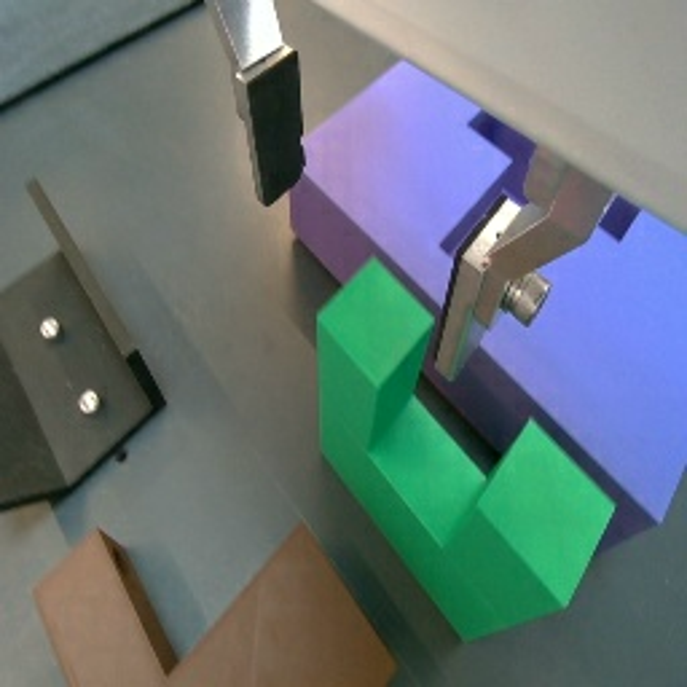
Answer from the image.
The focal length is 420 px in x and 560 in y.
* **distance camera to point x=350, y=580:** 21 cm
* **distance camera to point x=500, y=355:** 20 cm
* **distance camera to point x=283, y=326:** 27 cm
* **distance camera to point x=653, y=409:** 19 cm
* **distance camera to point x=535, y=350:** 20 cm
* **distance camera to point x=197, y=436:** 24 cm
